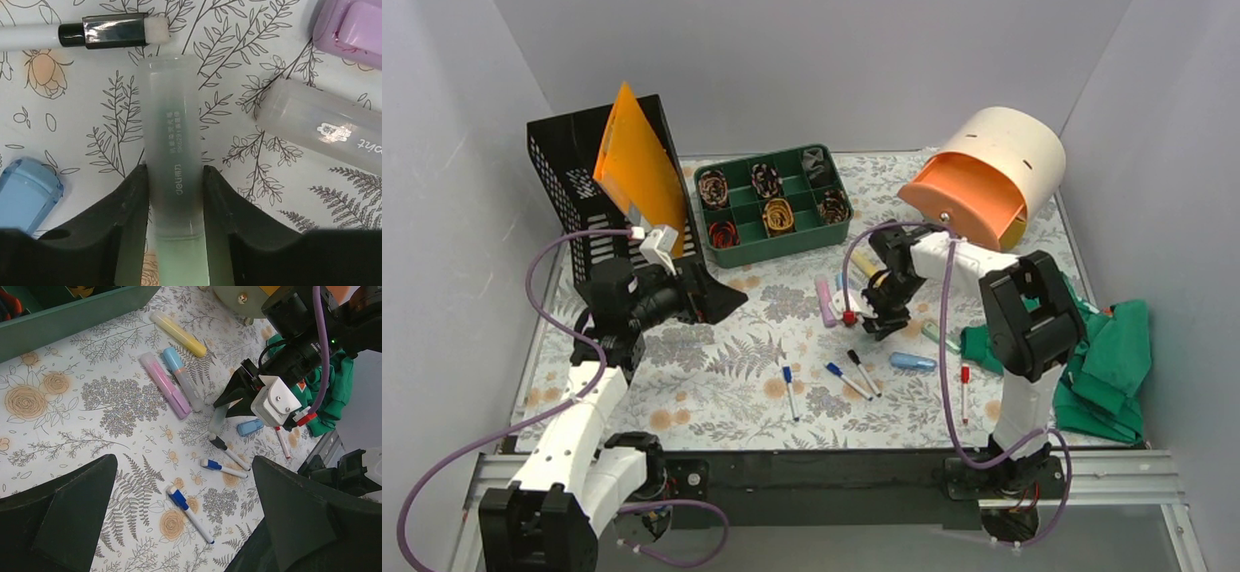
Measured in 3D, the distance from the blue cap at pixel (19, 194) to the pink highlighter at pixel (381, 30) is 6 inches.
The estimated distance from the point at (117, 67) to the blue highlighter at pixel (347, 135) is 4 inches.
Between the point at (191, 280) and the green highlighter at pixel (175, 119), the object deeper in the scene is the point at (191, 280).
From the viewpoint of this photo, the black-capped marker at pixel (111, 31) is 5 inches away.
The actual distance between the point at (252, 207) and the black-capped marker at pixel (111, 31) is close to 3 inches.
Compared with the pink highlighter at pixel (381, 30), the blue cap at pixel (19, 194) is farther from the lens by 1 inch.
